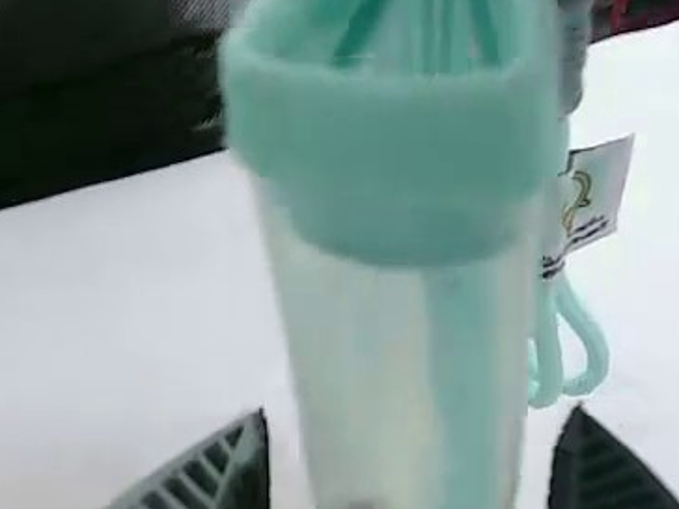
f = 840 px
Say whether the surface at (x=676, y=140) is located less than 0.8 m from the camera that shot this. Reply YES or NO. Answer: YES
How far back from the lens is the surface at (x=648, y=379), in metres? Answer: 0.313
